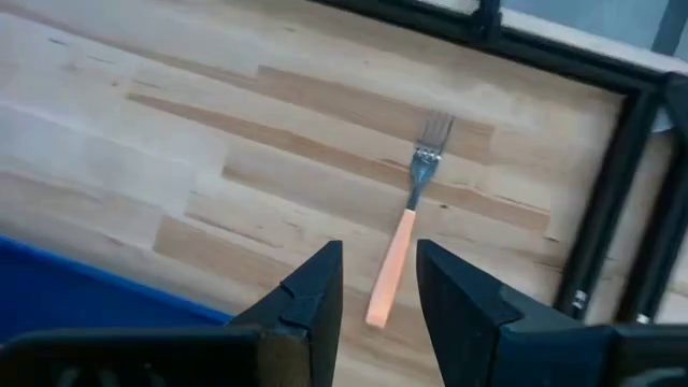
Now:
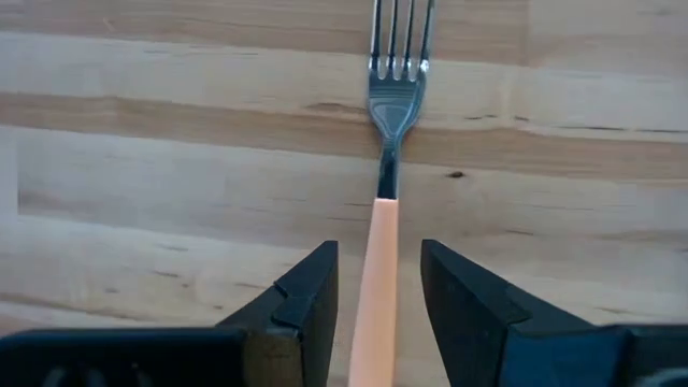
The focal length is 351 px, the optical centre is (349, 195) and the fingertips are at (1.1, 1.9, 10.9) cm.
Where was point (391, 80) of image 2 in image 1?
[424, 157]
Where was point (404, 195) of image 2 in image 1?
[418, 210]
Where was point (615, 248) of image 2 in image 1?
[508, 255]
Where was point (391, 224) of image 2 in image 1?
[410, 222]
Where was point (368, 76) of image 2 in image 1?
[413, 152]
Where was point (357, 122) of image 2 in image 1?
[403, 171]
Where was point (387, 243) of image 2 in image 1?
[406, 231]
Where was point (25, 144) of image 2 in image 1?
[234, 143]
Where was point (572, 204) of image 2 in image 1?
[492, 231]
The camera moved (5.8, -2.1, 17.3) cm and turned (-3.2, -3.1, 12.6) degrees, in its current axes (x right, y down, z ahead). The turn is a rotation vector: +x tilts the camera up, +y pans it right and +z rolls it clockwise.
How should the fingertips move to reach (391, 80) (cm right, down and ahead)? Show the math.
Same point in image 1: (424, 157)
Lens distortion: small
Corrected for the turn = (424, 157) rotated by (3.2, 3.1, -12.6) degrees = (432, 119)
Parallax in x = 432 - 391 = 41 px
Pixels from centre = 432 - 349 = 83 px
Depth = (focal length * move right - pixels from centre * move ahead) / parallax = (351 * 5.8 - 83 * 17.3) / 41 = (2035.8 - 1435.9) / 41 = 599.9 / 41 = 14.6 cm
Right of the camera = (x - centre x) * depth / focal length = (391 - 349) * 14.6 / 351 = 1.7 cm
Down from the camera = (y - centre y) * depth / focal length = (80 - 195) * 14.6 / 351 = -4.8 cm
Offset = (right, down, depth) - fingertips = (1.7, -4.8, 14.6) - (1.1, 1.9, 10.9) = (0.6, -6.7, 3.7) cm
Between the fingers? no
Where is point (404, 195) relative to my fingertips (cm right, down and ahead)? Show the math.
Same point in image 1: (418, 210)
Lens distortion: small
Corrected for the turn = (418, 210) rotated by (3.2, 3.1, -12.6) degrees = (437, 173)
Parallax in x = 437 - 404 = 33 px
Pixels from centre = 437 - 349 = 88 px
Depth = (focal length * move right - pixels from centre * move ahead) / parallax = (351 * 5.8 - 88 * 17.3) / 33 = (2035.8 - 1522.4) / 33 = 513.4 / 33 = 15.6 cm
Right of the camera = (x - centre x) * depth / focal length = (404 - 349) * 15.6 / 351 = 2.4 cm
Down from the camera = (y - centre y) * depth / focal length = (195 - 195) * 15.6 / 351 = 0.0 cm
Offset = (right, down, depth) - fingertips = (2.4, 0.0, 15.6) - (1.1, 1.9, 10.9) = (1.3, -1.9, 4.7) cm
Between the fingers? no
